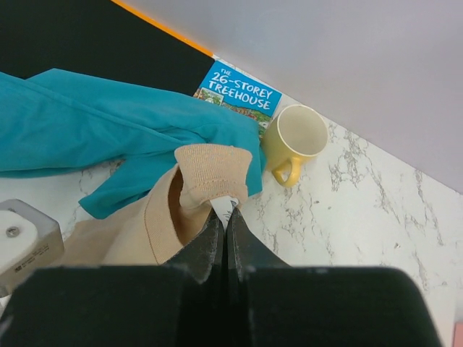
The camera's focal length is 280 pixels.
Query: Would the tan cloth @ x=147, y=231 be on the left or right hand side of a person facing the camera head-on? Return JSON.
Result: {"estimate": "right"}
Query: Rotating the image by a full turn, which half holds the teal-blue garment @ x=68, y=122, right or left? Return JSON.
Result: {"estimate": "left"}
